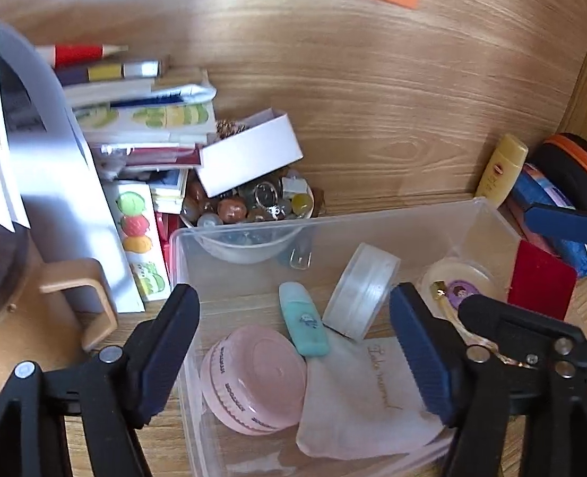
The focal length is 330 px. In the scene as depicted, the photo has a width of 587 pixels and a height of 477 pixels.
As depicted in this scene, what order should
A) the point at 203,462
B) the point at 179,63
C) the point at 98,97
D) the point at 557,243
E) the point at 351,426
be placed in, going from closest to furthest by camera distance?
the point at 203,462 → the point at 351,426 → the point at 98,97 → the point at 179,63 → the point at 557,243

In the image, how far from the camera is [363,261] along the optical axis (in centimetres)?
20.2

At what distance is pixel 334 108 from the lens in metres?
0.278

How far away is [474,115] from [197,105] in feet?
1.020

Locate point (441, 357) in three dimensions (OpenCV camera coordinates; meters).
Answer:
(0.039, 0.033, 0.076)

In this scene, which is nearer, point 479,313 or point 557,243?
point 479,313

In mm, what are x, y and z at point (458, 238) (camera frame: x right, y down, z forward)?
(156, 3, 281)

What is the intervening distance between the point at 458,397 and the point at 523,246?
14.3cm

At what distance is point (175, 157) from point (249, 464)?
18.2 centimetres

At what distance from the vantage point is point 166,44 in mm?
203

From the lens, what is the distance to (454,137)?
0.335 meters

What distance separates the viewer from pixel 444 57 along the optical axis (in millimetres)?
260

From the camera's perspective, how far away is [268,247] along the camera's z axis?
0.743 ft

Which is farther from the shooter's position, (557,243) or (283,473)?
(557,243)

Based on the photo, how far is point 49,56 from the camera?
0.143 meters

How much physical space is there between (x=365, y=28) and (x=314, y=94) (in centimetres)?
7.5

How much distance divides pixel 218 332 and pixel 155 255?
7.1cm

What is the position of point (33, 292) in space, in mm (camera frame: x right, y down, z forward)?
(-125, 30, 119)

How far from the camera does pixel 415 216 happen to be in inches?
9.21

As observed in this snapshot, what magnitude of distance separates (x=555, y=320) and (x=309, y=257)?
0.183 metres

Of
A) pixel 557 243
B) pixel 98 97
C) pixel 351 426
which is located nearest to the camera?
pixel 351 426

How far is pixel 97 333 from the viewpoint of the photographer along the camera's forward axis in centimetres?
17.2

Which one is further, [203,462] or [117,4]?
[117,4]
